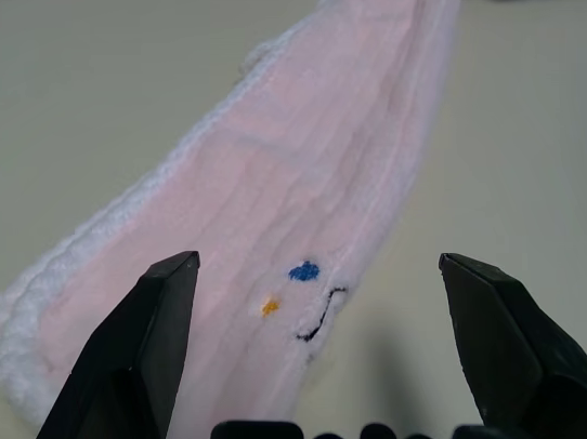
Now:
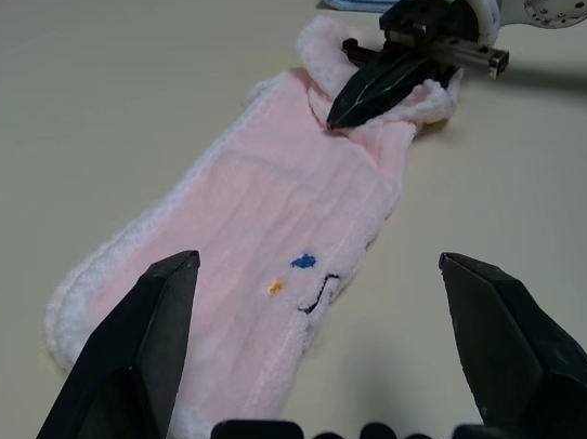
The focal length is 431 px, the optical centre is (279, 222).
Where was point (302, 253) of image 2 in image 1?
[303, 260]
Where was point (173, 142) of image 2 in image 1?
[159, 114]
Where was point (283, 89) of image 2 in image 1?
[289, 53]
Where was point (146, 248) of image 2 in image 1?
[116, 247]
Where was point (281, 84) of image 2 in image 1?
[286, 48]
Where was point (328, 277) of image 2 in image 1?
[334, 291]
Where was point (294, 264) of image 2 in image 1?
[292, 275]
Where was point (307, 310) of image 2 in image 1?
[307, 338]
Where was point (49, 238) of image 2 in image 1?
[6, 228]
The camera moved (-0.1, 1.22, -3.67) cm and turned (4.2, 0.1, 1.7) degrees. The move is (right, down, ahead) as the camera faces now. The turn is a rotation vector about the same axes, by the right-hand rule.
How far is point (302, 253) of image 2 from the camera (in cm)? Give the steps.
In image 1: (303, 260)
Lens distortion: small
With the camera's turn undone = (303, 260) rotated by (-4.2, -0.1, -1.7) degrees = (304, 291)
Parallax in y = 291 - 253 = 38 px
Pixels from centre = 291 - 222 = 69 px
Depth = (focal length × move down - pixels from centre × move ahead) / parallax = (431 × 1.22 - 69 × (-3.67)) / 38 = (525.82 - (-253.23)) / 38 = 779.05 / 38 = 20.5 cm
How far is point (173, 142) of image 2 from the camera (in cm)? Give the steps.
In image 1: (159, 114)
Lens distortion: small
With the camera's turn undone = (159, 114) rotated by (-4.2, -0.1, -1.7) degrees = (157, 151)
Parallax in x = 157 - 173 = -16 px
Pixels from centre = 157 - 279 = -122 px
Depth = (focal length × move right - pixels from centre × move ahead) / parallax = (431 × (-0.1) - (-122) × (-3.67)) / (-16) = (-43.1 - 447.74) / (-16) = -490.84 / (-16) = 30.7 cm
